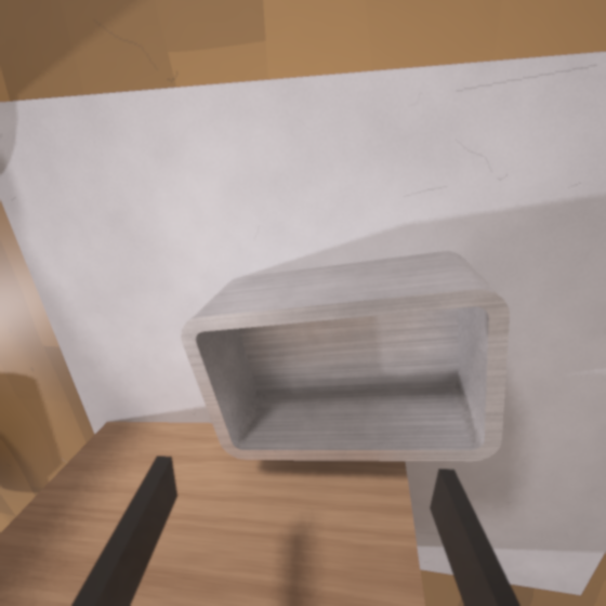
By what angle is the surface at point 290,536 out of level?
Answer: 90 deg.
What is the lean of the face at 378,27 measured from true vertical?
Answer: 90 deg.
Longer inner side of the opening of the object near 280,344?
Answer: 10 cm.
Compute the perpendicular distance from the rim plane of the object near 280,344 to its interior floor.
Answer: 4 cm.
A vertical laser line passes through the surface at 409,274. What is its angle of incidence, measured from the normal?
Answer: 90 deg.
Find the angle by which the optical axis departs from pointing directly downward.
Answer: 26 deg.
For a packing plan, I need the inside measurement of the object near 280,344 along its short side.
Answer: 6 cm.
